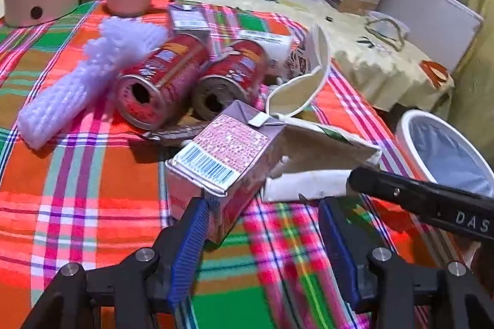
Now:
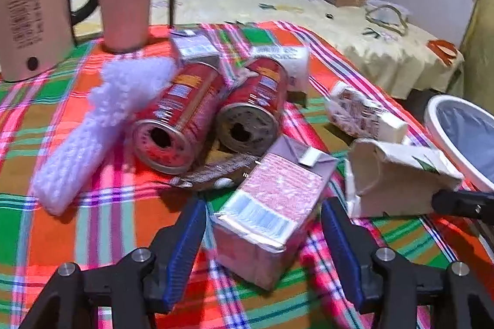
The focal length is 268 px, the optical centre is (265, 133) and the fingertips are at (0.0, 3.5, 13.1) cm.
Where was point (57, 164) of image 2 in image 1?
[45, 102]
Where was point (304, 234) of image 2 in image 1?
[249, 197]
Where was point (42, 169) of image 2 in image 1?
[30, 104]
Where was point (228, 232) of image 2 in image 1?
[178, 177]
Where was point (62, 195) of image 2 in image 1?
[43, 130]
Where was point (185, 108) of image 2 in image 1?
[168, 71]
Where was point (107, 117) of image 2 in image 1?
[97, 67]
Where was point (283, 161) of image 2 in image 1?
[234, 121]
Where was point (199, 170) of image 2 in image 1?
[170, 129]
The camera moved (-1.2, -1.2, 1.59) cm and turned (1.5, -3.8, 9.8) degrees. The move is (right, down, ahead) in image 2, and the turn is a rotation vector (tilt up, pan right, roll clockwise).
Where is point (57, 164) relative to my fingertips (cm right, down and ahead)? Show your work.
Same point in image 1: (45, 102)
Lens distortion: too large to triangulate
Depth by eye ≈ 13.0 cm
Right of the camera ≈ -13.1 cm
Down from the camera ≈ 2.0 cm
From the fingertips = (right, down, depth) − fingertips = (-13.1, 2.0, 13.0) − (0.0, 3.5, 13.1) = (-13.1, -1.5, -0.1) cm
Between the fingers? no
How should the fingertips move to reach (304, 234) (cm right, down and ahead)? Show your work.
Same point in image 1: (249, 197)
Lens distortion: too large to triangulate
Depth by eye ≈ 13.8 cm
Right of the camera ≈ 2.1 cm
Down from the camera ≈ 5.5 cm
From the fingertips = (right, down, depth) − fingertips = (2.1, 5.5, 13.8) − (0.0, 3.5, 13.1) = (2.1, 2.0, 0.7) cm
Between the fingers? no
